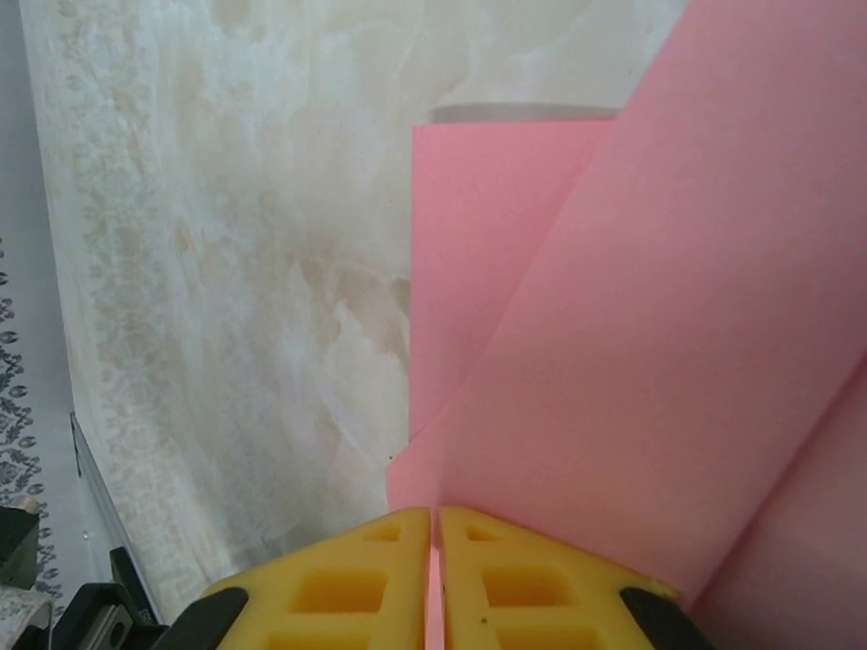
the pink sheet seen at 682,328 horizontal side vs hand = right
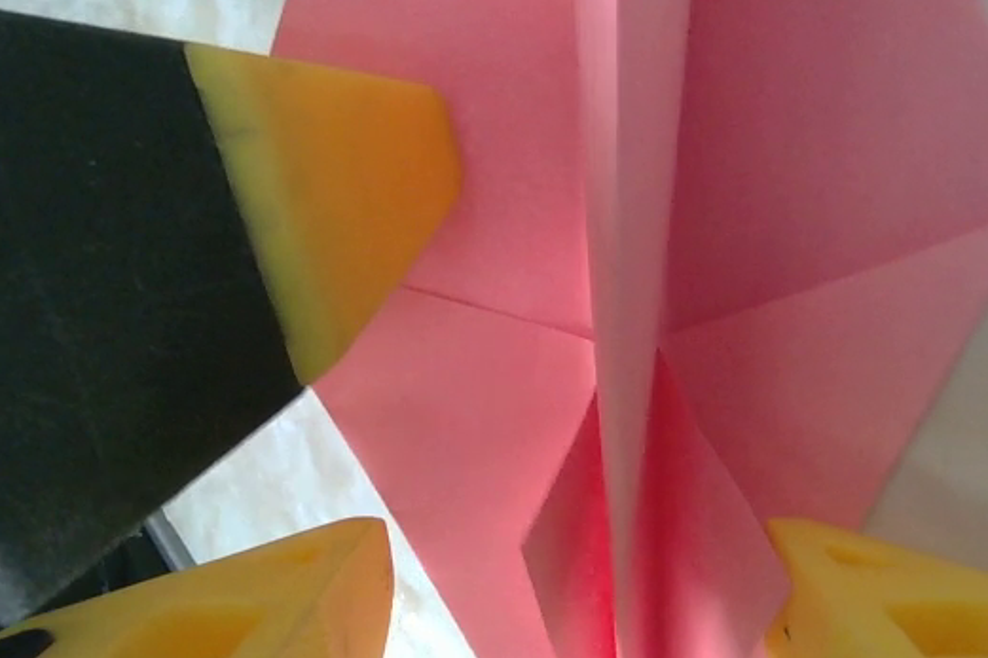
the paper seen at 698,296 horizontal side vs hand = right
